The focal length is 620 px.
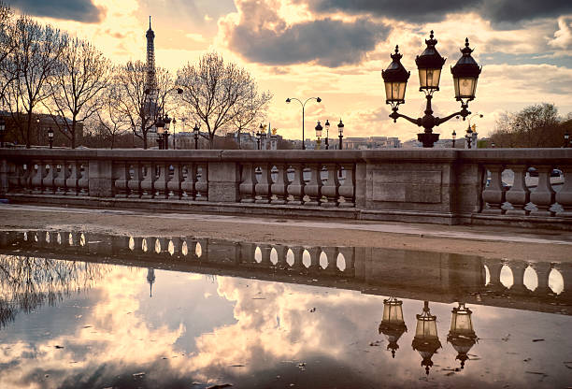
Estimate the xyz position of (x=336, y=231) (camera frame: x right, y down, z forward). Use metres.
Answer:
(0.80, 0.58, 9.77)

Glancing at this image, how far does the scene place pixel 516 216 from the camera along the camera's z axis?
10.4 m

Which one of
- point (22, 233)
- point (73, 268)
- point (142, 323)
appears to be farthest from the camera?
point (22, 233)

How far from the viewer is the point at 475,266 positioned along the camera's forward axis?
6707 mm

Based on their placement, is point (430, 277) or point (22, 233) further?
point (22, 233)

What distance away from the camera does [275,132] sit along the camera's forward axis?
222 ft

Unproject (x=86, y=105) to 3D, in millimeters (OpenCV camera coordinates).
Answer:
(-21640, -9680, 67062)

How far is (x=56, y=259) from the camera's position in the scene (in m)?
7.00

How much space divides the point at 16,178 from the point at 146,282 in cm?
1216

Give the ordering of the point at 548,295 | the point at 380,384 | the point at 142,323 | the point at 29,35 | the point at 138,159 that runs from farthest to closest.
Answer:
the point at 29,35, the point at 138,159, the point at 548,295, the point at 142,323, the point at 380,384

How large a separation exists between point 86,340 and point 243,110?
69908 mm

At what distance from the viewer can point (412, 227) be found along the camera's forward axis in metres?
10.2

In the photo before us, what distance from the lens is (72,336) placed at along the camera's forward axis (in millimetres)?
4062

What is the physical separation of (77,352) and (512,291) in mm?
3714

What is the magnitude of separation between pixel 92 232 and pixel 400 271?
202 inches

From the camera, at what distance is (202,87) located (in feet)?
233

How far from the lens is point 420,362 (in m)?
3.58

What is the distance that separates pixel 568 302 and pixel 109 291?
3.89 meters

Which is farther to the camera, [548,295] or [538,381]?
[548,295]

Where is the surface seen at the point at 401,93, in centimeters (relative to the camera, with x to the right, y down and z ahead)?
(283, -246, 1515)

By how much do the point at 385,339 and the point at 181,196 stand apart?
1011 cm

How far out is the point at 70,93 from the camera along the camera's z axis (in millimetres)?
63312

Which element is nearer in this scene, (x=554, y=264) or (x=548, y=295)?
(x=548, y=295)
